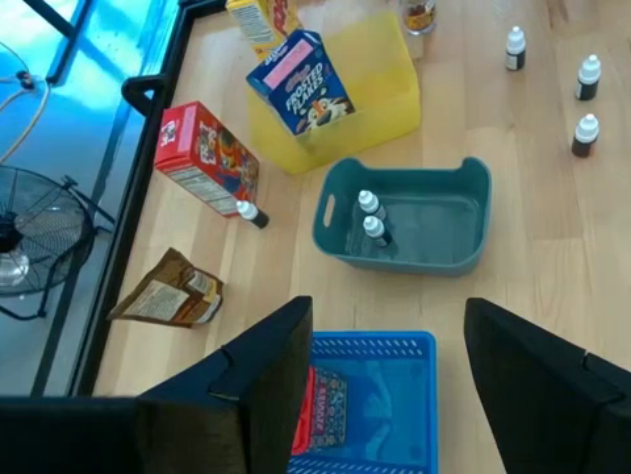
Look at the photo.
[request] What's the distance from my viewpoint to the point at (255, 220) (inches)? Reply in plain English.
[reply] Somewhere near 19.0 inches.
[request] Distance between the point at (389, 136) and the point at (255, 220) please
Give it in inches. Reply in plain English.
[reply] My estimate is 6.9 inches.
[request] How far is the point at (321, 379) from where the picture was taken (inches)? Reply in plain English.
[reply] Somewhere near 13.1 inches.
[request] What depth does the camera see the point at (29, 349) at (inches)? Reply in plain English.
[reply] Around 72.2 inches.
